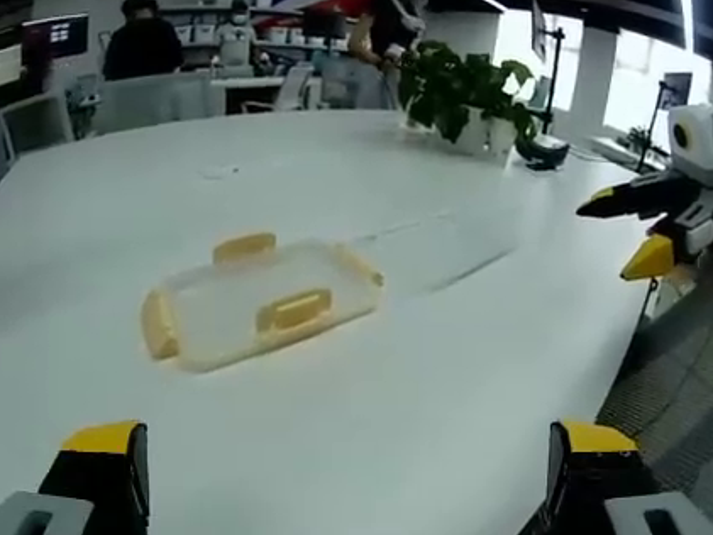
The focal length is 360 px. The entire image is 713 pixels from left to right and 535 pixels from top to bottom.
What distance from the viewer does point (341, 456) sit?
185 mm

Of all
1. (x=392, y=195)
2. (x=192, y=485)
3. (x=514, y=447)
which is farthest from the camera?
(x=392, y=195)

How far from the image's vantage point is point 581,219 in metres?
0.575

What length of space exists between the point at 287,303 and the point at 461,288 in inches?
7.00

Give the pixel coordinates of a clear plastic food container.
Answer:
(263, 303)

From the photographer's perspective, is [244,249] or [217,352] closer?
[217,352]

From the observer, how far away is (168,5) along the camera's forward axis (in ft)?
10.624

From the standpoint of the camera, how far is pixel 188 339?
0.793ft

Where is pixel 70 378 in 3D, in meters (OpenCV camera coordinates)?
(-0.210, 0.082, 0.191)

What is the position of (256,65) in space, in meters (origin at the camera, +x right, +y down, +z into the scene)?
(-1.063, -2.110, 3.235)

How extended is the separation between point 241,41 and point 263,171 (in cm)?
355.6

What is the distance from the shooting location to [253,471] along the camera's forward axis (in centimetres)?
16.9

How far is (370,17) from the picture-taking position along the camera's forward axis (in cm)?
172.7

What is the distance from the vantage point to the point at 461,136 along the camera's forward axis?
2.793ft

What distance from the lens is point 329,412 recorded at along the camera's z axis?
0.211 m

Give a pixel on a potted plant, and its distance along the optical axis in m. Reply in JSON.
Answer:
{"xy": [468, 100], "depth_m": 0.777}

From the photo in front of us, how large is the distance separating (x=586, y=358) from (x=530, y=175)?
25.86 inches

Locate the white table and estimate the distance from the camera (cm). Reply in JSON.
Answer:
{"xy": [341, 425], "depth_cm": 20.4}

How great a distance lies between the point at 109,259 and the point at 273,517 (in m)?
0.313

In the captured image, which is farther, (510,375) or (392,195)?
(392,195)
